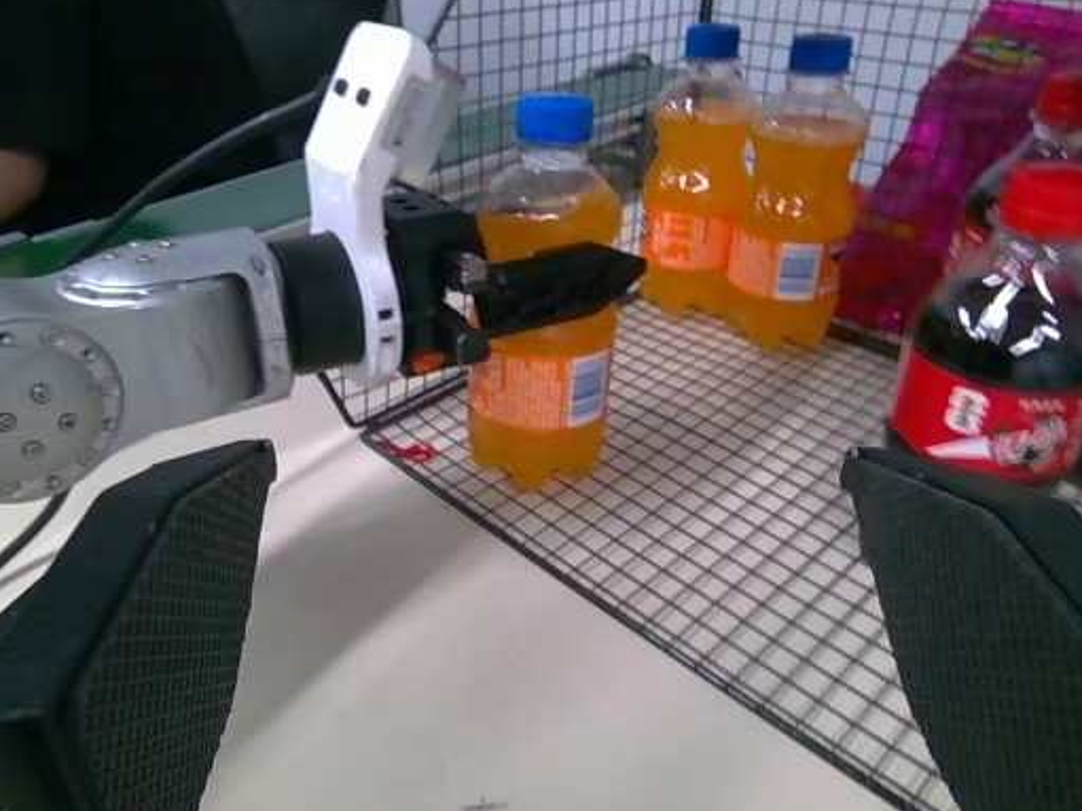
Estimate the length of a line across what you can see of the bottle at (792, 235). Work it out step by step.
Real size: about 15.6 cm
Edge pixels: (775, 344), (826, 35)
Size in the image = sqrt((826 - 775)^2 + (344 - 35)^2) = 313 px
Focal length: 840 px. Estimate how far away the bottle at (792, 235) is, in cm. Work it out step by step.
Depth = focal length * real size / size in the image = 840 * 15.6 / 313 = 41.9 cm
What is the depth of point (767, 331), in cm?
46.2
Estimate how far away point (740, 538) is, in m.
0.349
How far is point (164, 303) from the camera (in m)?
0.238
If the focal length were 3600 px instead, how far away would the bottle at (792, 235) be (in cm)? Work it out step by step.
Depth = focal length * real size / size in the image = 3600 * 15.6 / 313 = 179.4 cm
